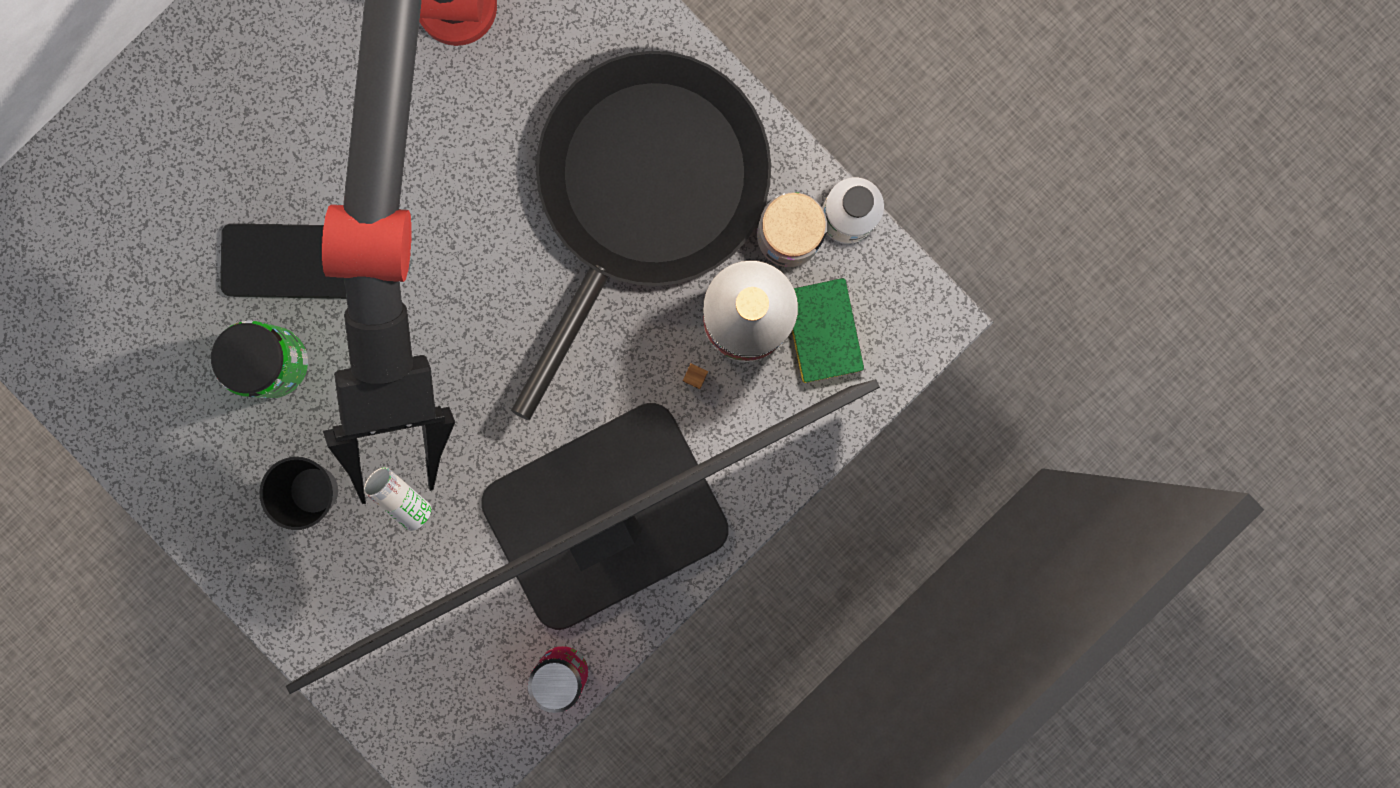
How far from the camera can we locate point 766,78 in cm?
322.6

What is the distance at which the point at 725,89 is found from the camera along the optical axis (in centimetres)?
233.7

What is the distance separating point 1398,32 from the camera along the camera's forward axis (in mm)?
3227

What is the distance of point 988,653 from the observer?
2.367 metres

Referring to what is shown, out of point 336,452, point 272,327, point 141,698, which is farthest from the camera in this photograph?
point 141,698

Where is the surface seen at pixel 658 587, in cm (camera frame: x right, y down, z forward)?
(-4.3, 20.0, 236.4)

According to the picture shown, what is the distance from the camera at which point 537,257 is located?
236.9cm

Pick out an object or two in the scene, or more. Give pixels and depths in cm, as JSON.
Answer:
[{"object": "phone", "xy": [275, 262], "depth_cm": 236.1}]

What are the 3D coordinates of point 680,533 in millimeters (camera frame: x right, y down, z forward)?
(-20, 144, 2355)

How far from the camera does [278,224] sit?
7.751ft

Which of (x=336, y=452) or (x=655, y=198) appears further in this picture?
(x=655, y=198)

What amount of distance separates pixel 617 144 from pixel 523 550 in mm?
431

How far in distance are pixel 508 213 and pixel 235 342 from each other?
0.322m

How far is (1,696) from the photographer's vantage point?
10.544ft

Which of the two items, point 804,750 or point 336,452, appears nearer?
point 336,452

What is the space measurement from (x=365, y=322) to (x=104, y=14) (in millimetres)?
474

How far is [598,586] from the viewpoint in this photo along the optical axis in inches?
92.67

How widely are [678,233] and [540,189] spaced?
15.2cm
